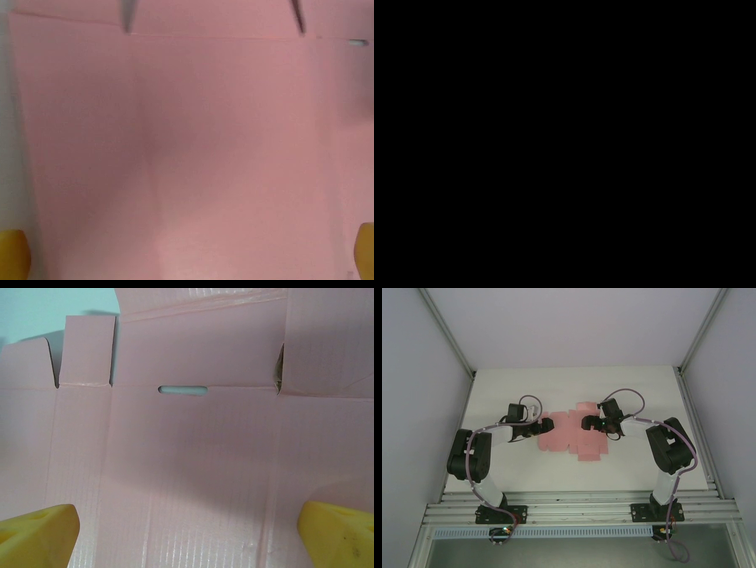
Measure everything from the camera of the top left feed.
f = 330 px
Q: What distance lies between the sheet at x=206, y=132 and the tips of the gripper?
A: about 6 centimeters
